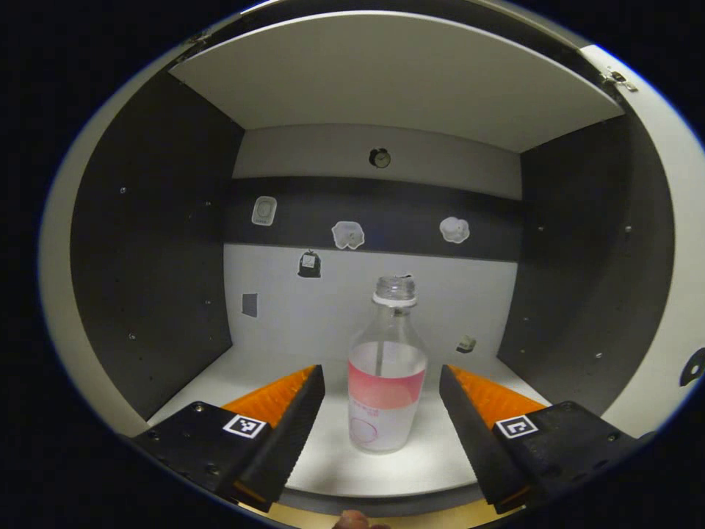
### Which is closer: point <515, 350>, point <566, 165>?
point <566, 165>

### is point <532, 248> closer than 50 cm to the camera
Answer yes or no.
Yes

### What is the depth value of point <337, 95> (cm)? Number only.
22.1

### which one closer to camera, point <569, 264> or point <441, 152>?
point <569, 264>

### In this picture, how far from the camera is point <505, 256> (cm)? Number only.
31.1

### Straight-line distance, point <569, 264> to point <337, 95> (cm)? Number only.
37.7

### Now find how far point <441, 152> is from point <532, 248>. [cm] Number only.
21.7

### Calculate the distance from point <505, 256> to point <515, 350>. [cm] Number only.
17.6

